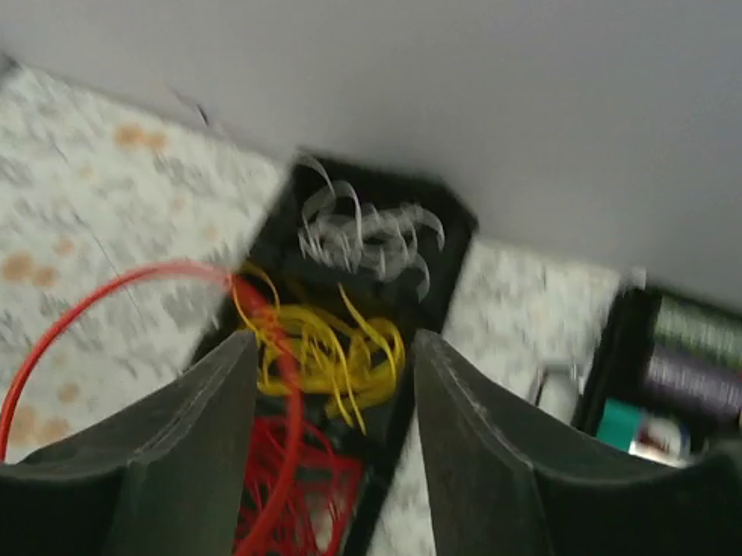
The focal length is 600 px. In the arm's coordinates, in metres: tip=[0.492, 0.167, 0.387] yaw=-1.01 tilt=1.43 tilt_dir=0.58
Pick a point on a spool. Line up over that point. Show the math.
Spool: at (718, 337)
Spot straight below the gripper: (403, 540)
Error right in the picture ≈ 0.257 m
Error up in the picture ≈ 0.137 m
Picture right, in the arm's axes = (cos(yaw), sin(yaw)) = (cos(-1.01), sin(-1.01)) = (0.532, -0.847)
Picture up, in the arm's axes = (-sin(yaw), cos(yaw)) = (0.847, 0.532)
Move = error right × picture right + error up × picture up = 0.257 × (0.532, -0.847) + 0.137 × (0.847, 0.532) = (0.253, -0.145) m
New position = tip + move = (0.492, 0.167) + (0.253, -0.145) = (0.745, 0.022) m
Length of the move = √(0.253² + (-0.145)²) = 0.292 m
Already lined up (within 0.02 m)? 0.292 ≥ 0.02, so no
